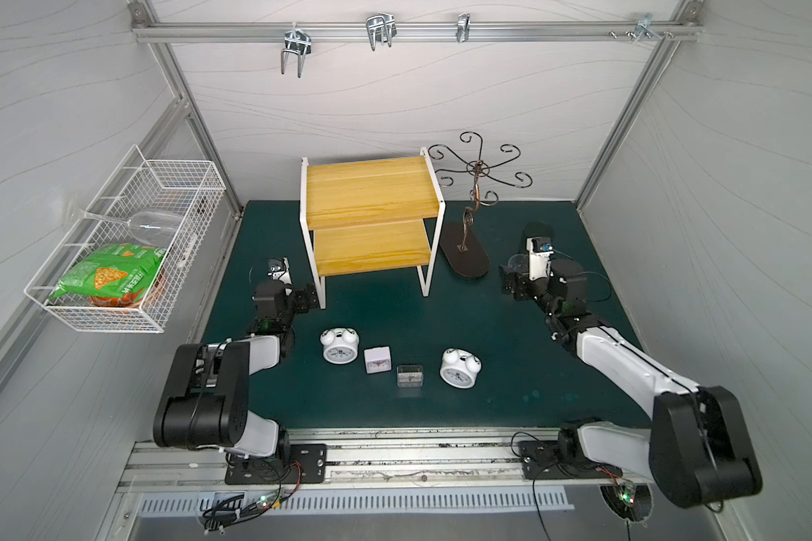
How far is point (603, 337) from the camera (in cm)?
59.4
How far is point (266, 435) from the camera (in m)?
0.621
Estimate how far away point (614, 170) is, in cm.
111.5
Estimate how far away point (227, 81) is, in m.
0.926
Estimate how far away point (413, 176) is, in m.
0.837
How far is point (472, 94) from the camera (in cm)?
97.6
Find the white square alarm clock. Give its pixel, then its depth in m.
(378, 359), 0.842 m
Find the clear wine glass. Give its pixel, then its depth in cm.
(156, 228), 65.9 cm
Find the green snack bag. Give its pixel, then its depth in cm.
(110, 270), 55.5 cm
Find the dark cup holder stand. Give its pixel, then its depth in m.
(468, 250), 1.096 m
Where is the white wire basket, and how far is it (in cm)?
(130, 254), 59.0 cm
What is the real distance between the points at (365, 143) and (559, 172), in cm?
63.6
